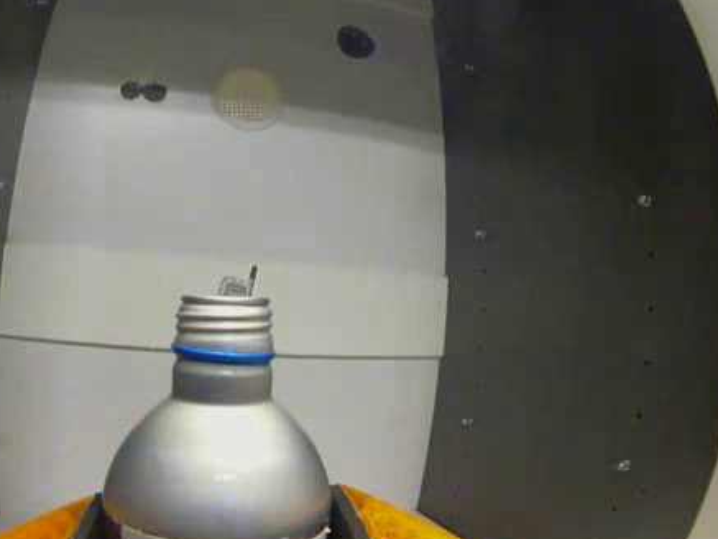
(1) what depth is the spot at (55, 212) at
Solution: 298 millimetres
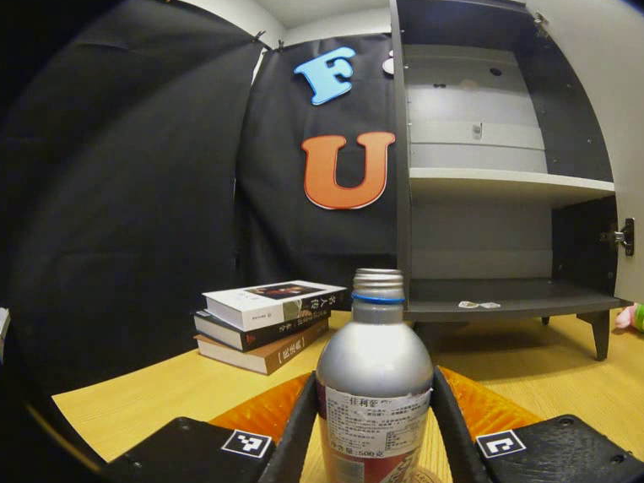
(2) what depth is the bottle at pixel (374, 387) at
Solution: 91 millimetres
